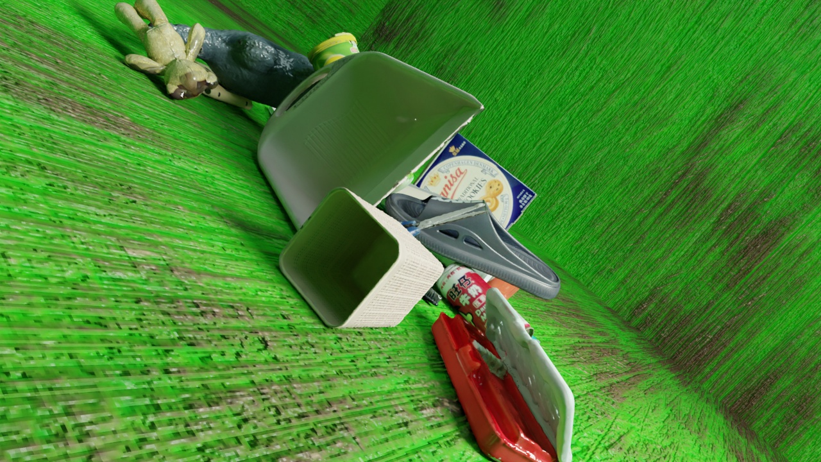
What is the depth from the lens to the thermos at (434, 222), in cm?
95.4
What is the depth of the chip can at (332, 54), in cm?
80.6
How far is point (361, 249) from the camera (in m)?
0.475
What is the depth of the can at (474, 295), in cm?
75.5
